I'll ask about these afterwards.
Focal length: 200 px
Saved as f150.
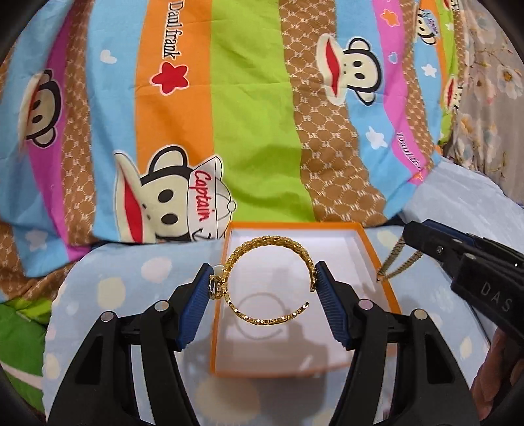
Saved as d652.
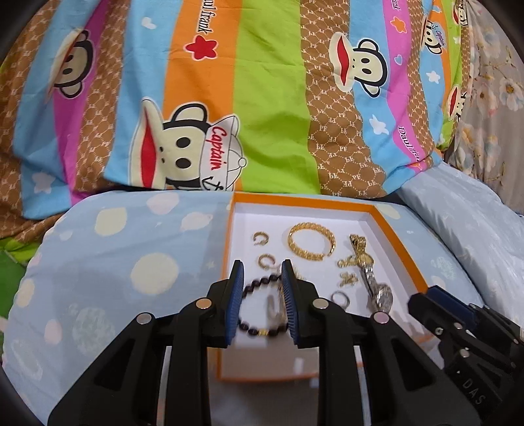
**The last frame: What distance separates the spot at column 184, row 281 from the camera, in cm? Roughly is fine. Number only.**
17

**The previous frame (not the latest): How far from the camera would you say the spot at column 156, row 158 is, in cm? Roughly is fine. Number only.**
28

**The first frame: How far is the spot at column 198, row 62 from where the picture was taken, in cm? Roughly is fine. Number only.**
27

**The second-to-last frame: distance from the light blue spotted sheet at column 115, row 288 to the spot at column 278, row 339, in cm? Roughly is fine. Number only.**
22

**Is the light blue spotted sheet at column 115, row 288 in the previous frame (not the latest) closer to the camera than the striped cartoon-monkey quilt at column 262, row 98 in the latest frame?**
Yes.

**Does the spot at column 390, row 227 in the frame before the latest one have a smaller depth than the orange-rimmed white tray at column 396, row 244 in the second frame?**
No.

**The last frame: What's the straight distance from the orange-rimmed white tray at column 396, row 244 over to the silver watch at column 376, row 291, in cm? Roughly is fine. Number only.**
8

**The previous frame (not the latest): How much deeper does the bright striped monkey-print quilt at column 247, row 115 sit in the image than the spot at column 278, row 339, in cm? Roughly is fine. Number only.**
13

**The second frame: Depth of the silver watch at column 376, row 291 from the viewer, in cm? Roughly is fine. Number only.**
16

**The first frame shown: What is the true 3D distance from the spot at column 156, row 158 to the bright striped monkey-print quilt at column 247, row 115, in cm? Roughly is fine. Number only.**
16

